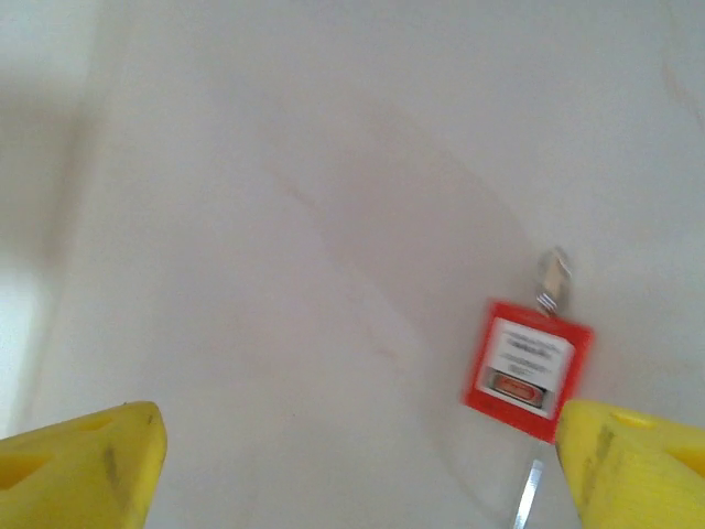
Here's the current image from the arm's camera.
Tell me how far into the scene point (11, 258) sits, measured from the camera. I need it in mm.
approximately 380 millimeters
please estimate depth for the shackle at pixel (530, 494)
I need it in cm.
approximately 17.6 centimeters
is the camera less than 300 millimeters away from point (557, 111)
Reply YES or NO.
YES
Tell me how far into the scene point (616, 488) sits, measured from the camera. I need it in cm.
approximately 7.4 centimeters
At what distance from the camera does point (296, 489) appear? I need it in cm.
approximately 23.7 centimeters
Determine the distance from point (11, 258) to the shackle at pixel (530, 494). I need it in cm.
approximately 43.9 centimeters
